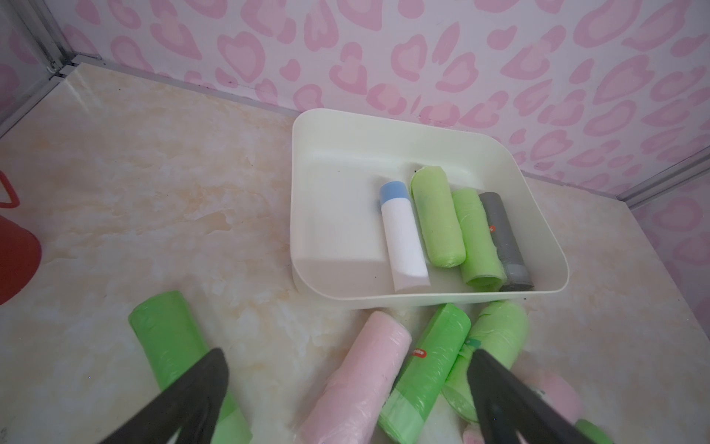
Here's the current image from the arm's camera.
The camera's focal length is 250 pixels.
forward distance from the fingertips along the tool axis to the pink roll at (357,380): 0.083 m
